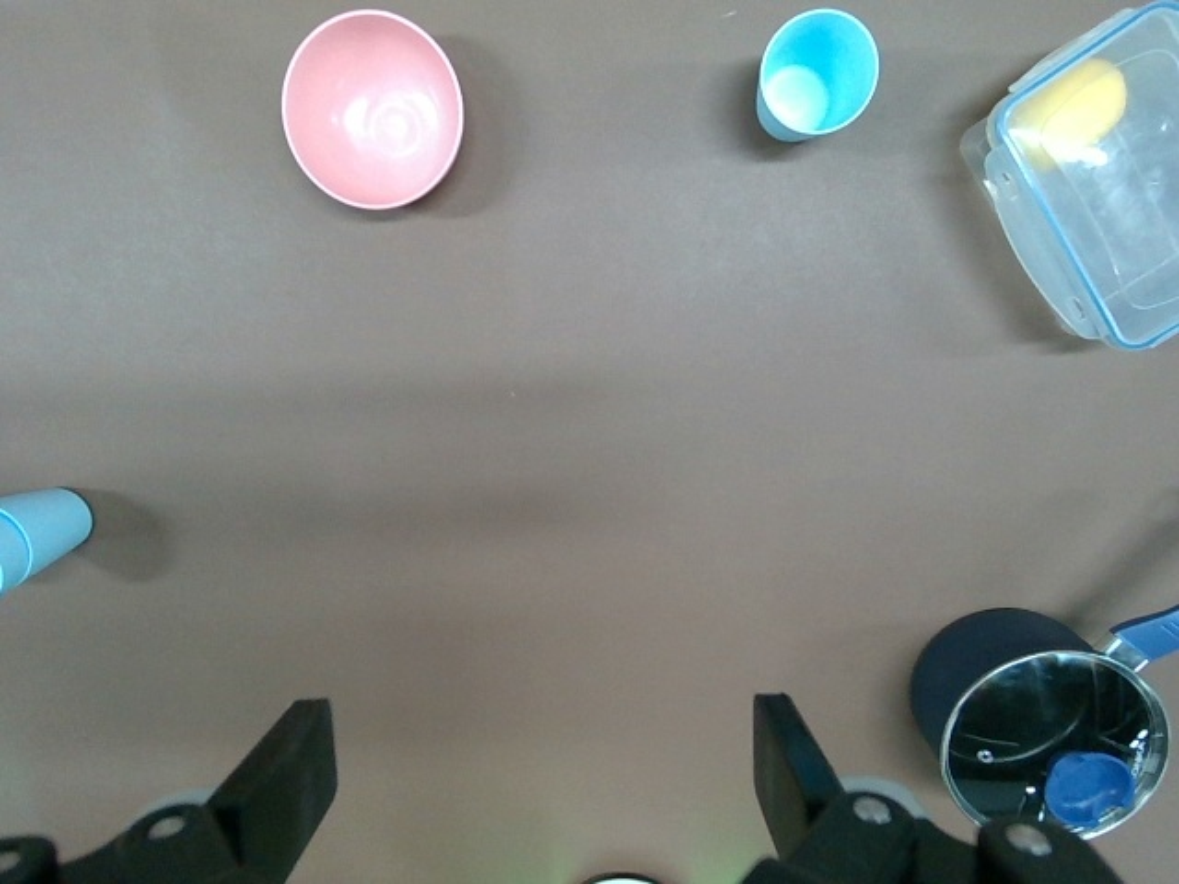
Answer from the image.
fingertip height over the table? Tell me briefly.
The drop is 44.7 cm.
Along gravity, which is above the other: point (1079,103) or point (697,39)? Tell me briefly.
Point (1079,103) is higher.
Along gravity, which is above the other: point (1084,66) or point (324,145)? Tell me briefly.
It's point (1084,66).
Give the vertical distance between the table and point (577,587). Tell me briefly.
Its height is 0.0 cm.
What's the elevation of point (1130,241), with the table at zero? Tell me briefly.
It's 5.4 cm up.
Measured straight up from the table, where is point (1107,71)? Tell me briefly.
Its height is 5.3 cm.
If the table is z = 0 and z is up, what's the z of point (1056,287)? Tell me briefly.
It's 5.2 cm up.
